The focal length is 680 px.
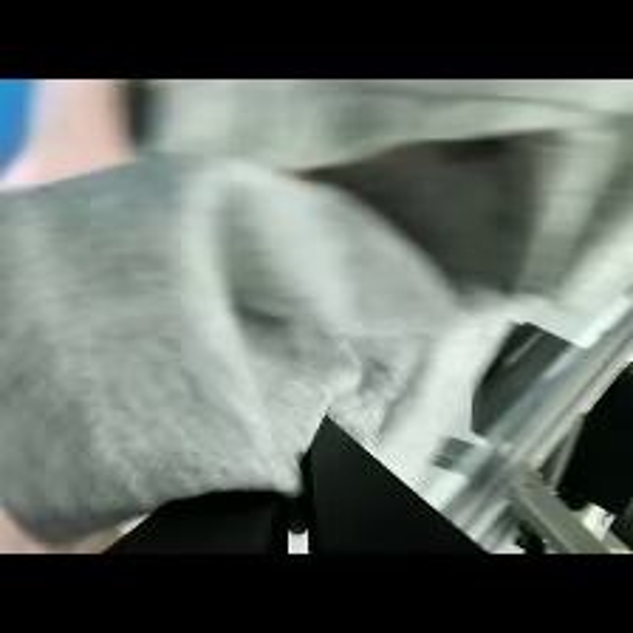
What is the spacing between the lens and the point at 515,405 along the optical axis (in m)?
0.516

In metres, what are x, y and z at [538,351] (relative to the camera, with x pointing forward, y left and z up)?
(0.513, -0.184, -0.019)

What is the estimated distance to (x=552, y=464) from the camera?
26.14 inches

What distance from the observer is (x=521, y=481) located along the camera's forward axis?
1.816ft

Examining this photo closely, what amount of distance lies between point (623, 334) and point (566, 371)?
0.431 feet

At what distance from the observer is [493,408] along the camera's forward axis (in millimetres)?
491

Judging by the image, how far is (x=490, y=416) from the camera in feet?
1.617

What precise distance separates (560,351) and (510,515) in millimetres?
202

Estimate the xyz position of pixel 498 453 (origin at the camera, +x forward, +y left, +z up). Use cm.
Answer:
(56.1, -16.9, -10.5)

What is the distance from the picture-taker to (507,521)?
0.658 m

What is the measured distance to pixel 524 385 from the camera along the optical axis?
51.0 centimetres

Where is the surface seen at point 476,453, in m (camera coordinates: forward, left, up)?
(0.510, -0.136, -0.095)

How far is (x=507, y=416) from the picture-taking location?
20.27 inches

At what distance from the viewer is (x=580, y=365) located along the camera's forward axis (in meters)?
0.646

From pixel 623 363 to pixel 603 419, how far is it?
67 millimetres
